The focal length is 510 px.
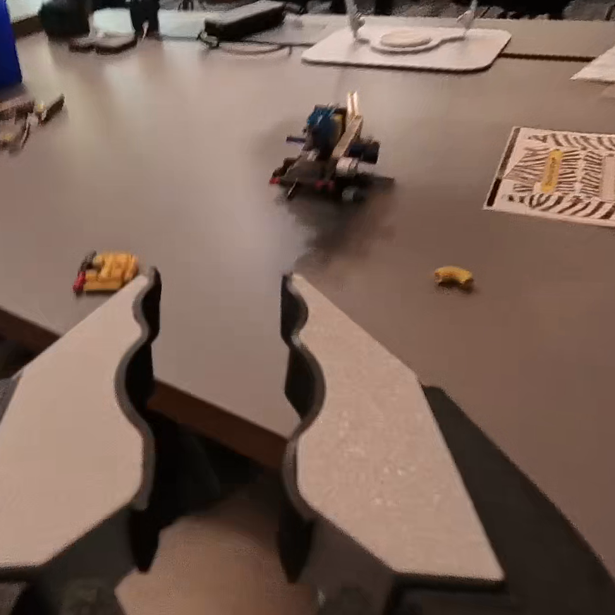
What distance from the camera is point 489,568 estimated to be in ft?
0.22

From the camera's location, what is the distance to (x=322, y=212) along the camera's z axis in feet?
1.25

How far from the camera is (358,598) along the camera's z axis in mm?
61

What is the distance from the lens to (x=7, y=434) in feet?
0.24

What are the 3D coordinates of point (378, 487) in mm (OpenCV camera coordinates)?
(9, 26, 75)

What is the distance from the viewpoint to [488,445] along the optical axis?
3.38 inches

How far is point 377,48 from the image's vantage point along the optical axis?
2.216 ft

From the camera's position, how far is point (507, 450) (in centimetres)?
22.9

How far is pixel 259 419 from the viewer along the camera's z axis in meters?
0.23

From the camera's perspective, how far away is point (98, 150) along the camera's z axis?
47.9 cm

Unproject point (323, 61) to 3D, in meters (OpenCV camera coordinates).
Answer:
(0.009, -0.306, 0.657)
